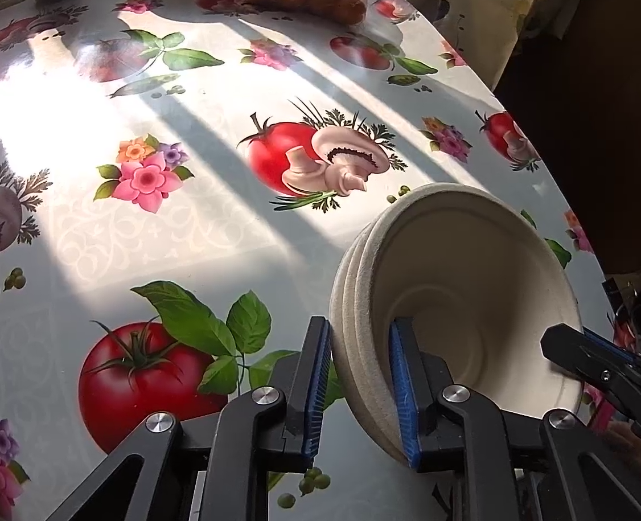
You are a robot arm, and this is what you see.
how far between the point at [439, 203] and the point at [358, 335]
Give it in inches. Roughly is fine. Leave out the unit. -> 3
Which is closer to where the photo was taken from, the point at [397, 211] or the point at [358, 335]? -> point at [358, 335]
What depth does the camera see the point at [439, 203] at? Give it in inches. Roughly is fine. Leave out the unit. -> 6
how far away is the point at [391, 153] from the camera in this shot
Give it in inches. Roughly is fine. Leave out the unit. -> 10
